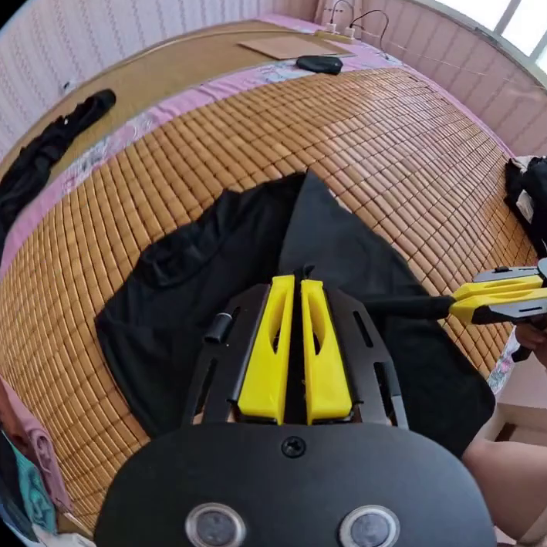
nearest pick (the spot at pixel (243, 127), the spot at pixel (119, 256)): the spot at pixel (119, 256)
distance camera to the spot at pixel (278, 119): 415 millimeters
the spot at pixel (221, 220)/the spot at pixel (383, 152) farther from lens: the spot at pixel (383, 152)
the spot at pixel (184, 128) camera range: 410 millimeters
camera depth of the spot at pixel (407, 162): 382 millimeters
